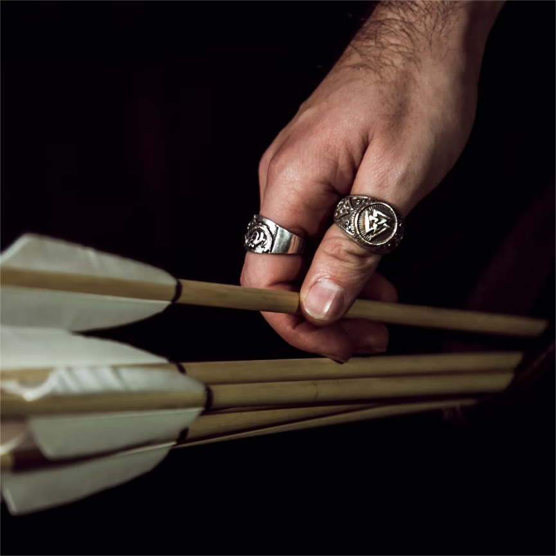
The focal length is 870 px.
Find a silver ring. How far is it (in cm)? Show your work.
Location: (370, 222)
Edges: (337, 204), (401, 240)
Apparent span = sqrt((401 - 337)**2 + (240 - 204)**2) = 73 px
Actual span ~ 2.7 cm
Distance from the camera = focal length * actual span / apparent span = 870 * 2.7 / 73 = 32.2 cm
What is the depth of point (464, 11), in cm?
35.7
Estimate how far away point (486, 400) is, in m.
0.38
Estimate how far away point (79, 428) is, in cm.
24.7
